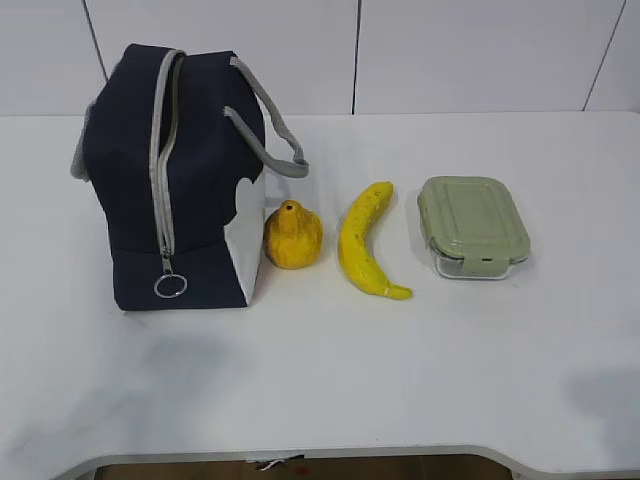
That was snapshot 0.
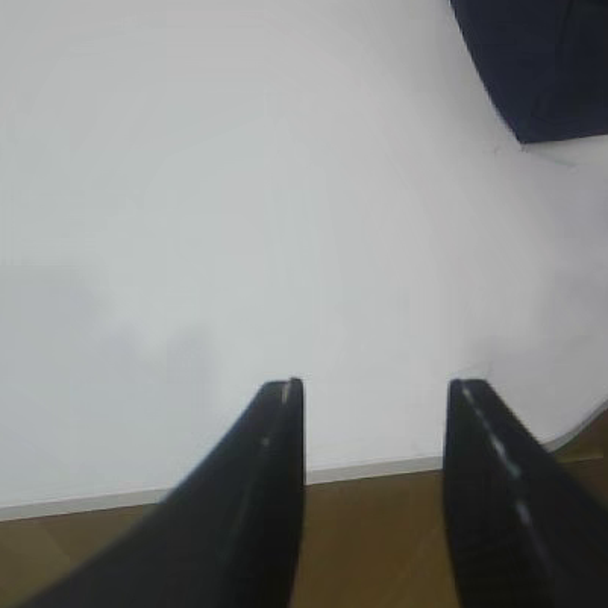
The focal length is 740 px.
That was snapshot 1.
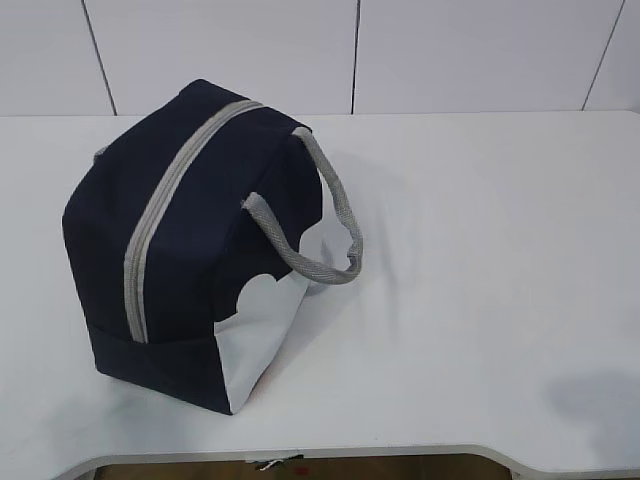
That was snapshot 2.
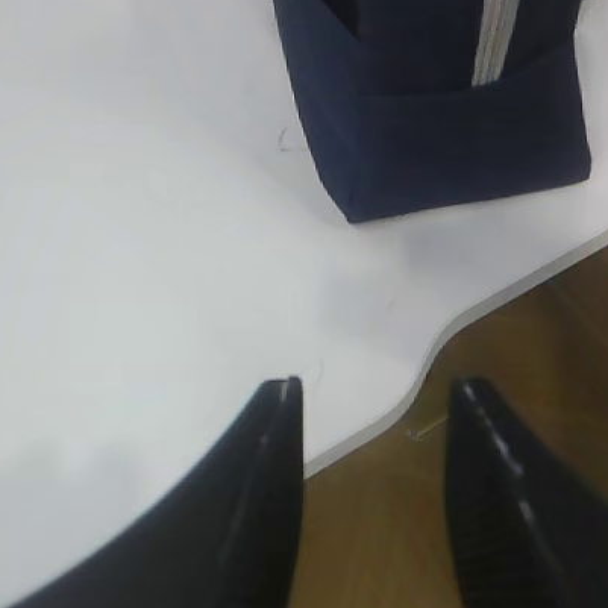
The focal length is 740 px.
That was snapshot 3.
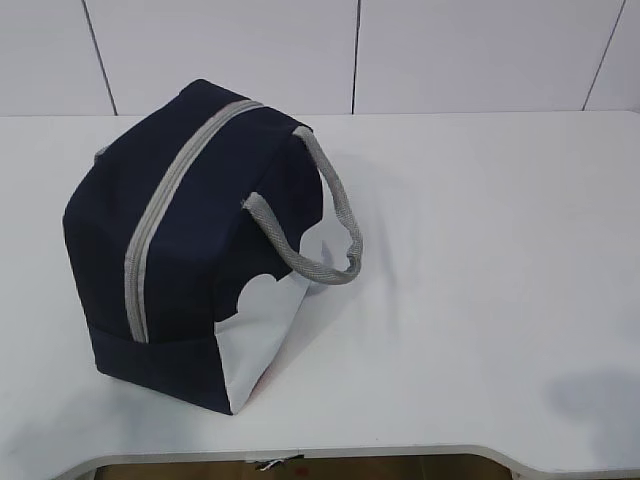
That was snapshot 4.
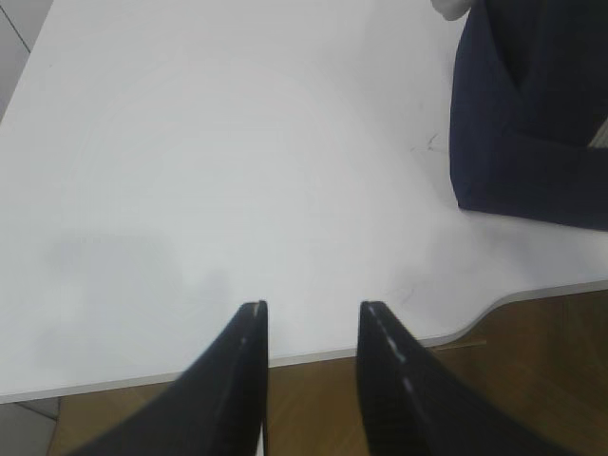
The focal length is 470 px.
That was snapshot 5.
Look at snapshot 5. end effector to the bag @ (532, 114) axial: 18.7 cm
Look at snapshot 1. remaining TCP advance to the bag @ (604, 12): 20.4 cm
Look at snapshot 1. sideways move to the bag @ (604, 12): right by 9.0 cm
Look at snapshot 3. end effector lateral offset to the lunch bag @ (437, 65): right by 2.8 cm
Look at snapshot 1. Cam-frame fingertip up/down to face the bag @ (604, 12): up
